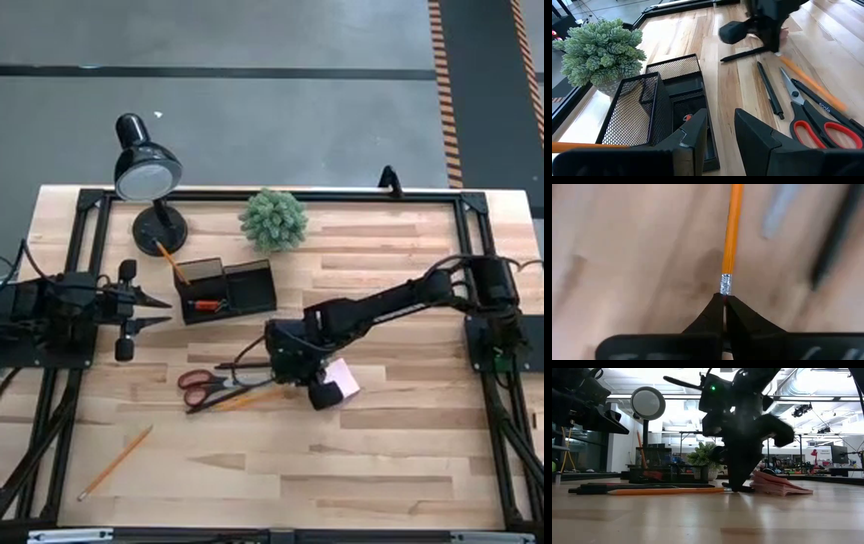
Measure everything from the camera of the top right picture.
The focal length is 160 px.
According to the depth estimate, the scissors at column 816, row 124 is 21.6 centimeters from the camera.
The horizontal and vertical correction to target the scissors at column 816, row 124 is 13.7 centimeters right and 6.4 centimeters down.
